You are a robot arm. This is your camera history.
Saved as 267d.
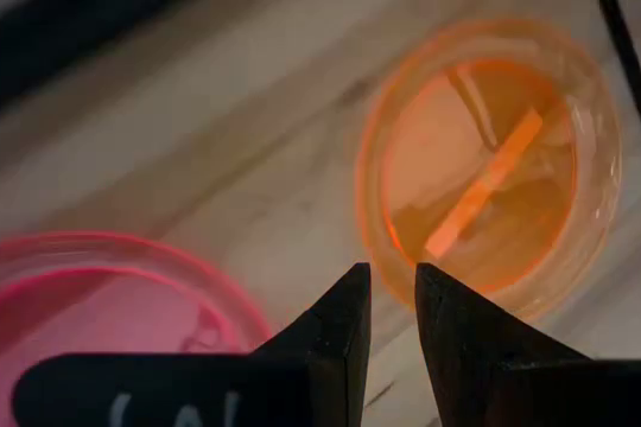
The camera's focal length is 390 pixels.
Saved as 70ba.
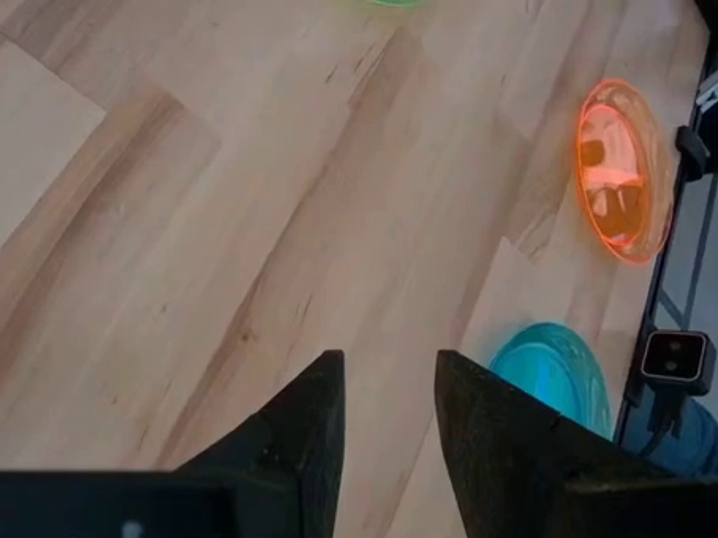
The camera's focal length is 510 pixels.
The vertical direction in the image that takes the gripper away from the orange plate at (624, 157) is down.
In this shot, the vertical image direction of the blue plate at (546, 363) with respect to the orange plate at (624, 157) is down.
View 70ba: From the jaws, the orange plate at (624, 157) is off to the right as seen in the photo.
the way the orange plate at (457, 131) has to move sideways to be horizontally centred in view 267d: left.
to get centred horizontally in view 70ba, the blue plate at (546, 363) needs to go left.
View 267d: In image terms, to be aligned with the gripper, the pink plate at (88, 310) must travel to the right.
